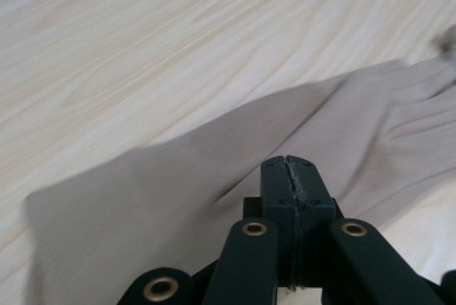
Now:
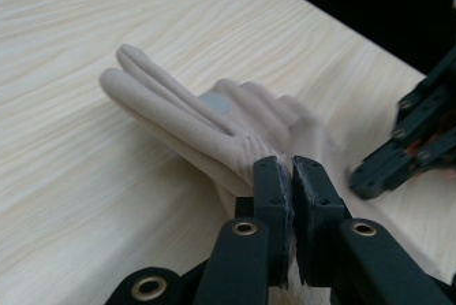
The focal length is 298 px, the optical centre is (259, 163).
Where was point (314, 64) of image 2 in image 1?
out of view
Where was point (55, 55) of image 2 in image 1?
[253, 53]
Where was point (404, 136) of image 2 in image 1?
moved
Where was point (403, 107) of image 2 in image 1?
moved
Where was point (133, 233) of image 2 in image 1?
hidden
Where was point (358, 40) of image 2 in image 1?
out of view
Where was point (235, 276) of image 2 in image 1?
on the gripper
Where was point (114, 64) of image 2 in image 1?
[312, 57]
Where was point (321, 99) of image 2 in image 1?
out of view
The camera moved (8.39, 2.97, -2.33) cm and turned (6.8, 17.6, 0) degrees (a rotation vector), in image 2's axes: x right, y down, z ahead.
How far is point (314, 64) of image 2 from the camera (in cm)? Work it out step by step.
Match in image 1: out of view, so can't triangulate
Depth by eye ≈ 31.6 cm
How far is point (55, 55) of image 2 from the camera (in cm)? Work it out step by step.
Match in image 1: (253, 53)
Lens distortion: small
With the camera's turn undone = (253, 53) rotated by (-6.8, -17.6, 0) degrees = (160, 87)
Disparity in x = 160 − 55 = 105 px
Pixels from centre = 160 − 259 = -99 px
Depth = (focal length × move right − pixels from centre × move ahead) ÷ disparity = (298 × 8.39 − (-99) × (-2.33)) ÷ 105 = (2500.22 − 230.67) ÷ 105 = 2269.55 ÷ 105 = 21.6 cm
